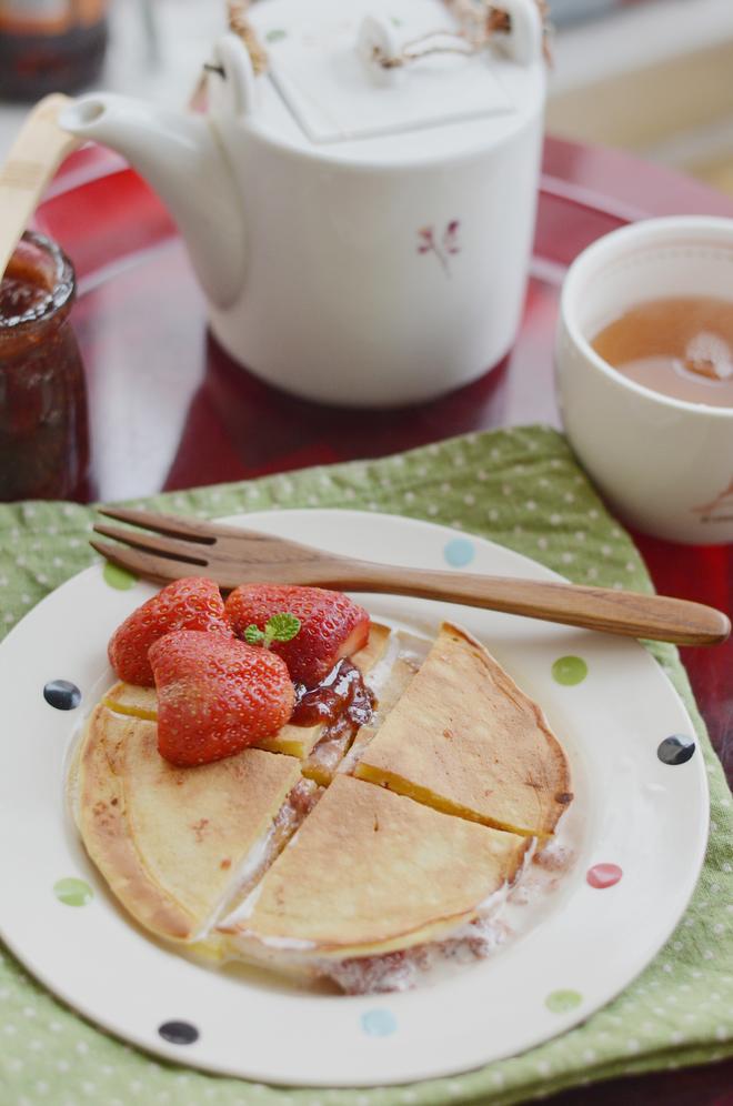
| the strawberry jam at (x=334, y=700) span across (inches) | 0.9 |
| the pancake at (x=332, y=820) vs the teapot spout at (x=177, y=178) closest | pancake |
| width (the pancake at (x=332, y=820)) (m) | 0.126 |
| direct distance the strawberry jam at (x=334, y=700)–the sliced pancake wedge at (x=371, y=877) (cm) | 6.1 |
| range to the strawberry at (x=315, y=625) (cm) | 52.6 |
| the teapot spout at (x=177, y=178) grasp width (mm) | 24 |
